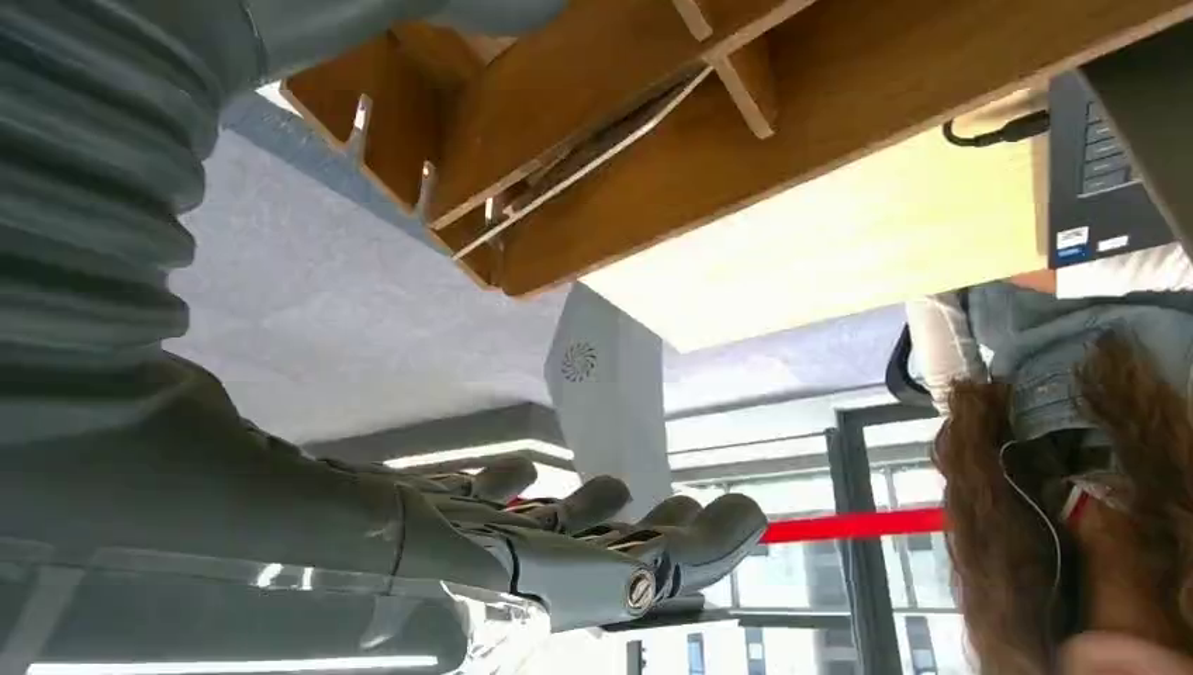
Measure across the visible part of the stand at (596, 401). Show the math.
Actual size ≈ 25.8 cm
Edge pixels: (555, 404), (663, 397)
Apparent size = sqrt((663 - 555)^2 + (404 - 397)^2) = 108 px
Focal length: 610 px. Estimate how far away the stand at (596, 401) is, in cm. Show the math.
Depth = focal length * actual size / apparent size = 610 * 25.8 / 108 = 145.7 cm
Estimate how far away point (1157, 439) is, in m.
0.533
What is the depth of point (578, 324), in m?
1.430
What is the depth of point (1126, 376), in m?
0.563
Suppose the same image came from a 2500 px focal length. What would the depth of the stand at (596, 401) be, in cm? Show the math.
Depth = focal length * actual size / apparent size = 2500 * 25.8 / 108 = 597.2 cm
